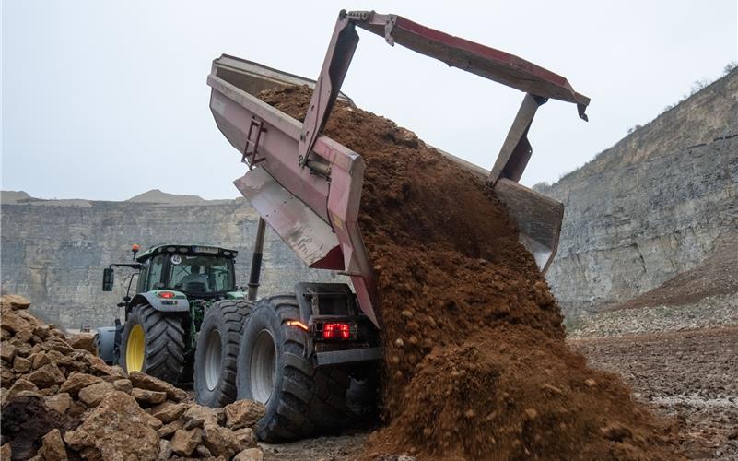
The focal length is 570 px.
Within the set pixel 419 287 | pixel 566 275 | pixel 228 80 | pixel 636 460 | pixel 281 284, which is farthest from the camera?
pixel 281 284

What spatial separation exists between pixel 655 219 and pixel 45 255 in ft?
117

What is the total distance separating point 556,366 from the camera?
10.8 feet

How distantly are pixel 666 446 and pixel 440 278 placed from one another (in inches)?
64.1

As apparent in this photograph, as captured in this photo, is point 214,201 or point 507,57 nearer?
point 507,57

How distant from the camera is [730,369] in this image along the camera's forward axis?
6348 millimetres

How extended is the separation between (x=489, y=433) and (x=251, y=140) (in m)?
3.75

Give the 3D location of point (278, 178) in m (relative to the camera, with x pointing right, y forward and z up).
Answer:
(-0.82, 5.20, 0.47)

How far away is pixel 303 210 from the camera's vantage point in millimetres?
4715

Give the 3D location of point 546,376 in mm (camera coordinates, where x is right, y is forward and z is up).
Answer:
(962, 3098, -790)

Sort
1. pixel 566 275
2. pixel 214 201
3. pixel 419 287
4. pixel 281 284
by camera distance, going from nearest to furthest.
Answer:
pixel 419 287, pixel 566 275, pixel 281 284, pixel 214 201

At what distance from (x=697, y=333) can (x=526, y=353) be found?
1045cm

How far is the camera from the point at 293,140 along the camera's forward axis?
4742 mm

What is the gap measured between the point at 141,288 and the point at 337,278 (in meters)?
3.93

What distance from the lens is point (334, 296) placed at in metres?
4.23

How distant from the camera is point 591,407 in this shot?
10.0 feet

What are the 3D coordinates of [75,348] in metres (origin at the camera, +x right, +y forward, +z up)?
(-2.39, 4.66, -0.96)

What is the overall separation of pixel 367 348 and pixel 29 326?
2.62 m

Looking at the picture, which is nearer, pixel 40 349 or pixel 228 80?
pixel 40 349

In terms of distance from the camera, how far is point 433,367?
3.32 meters

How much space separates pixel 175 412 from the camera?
11.5 ft

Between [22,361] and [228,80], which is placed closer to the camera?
[22,361]

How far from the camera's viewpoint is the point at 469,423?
2.96m
